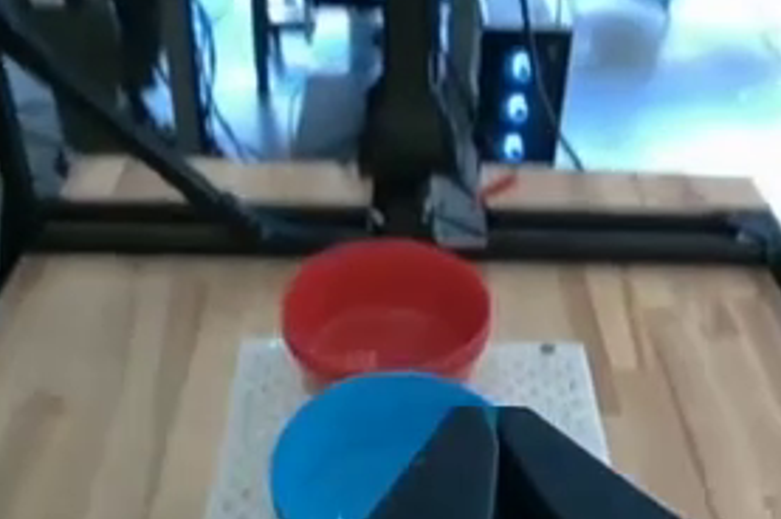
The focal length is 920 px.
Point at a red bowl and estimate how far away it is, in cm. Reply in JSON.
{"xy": [384, 303], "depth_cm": 57.5}
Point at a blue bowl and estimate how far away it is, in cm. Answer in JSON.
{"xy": [359, 430], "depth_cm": 47.3}
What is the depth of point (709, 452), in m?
0.700
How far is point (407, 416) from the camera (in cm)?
47.8
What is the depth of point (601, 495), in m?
0.081
